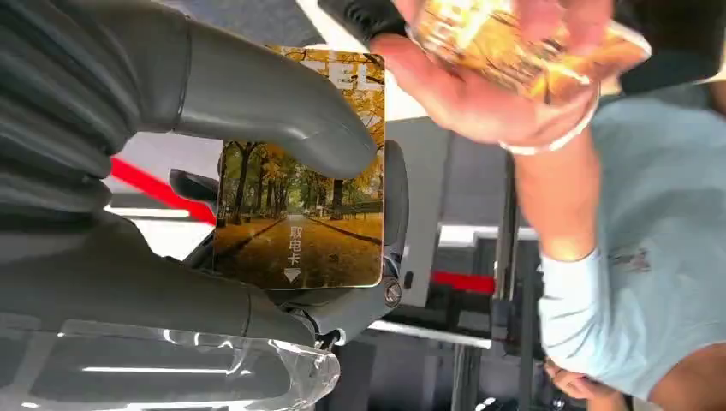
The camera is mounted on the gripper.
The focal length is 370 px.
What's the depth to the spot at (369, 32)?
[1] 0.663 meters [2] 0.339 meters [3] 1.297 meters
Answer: 2
